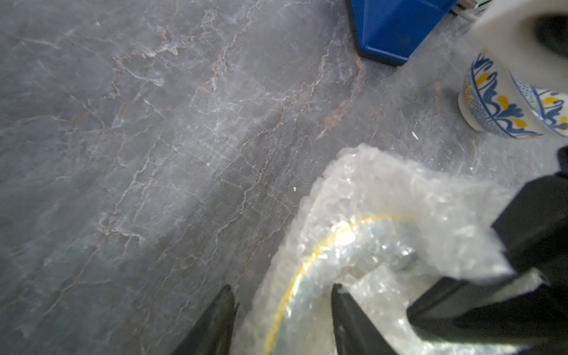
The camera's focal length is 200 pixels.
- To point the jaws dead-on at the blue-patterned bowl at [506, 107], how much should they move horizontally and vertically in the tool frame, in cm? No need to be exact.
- 21 cm right / 6 cm up
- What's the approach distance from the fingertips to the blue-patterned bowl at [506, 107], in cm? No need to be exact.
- 13 cm
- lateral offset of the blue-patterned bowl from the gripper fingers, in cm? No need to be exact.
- 21 cm right
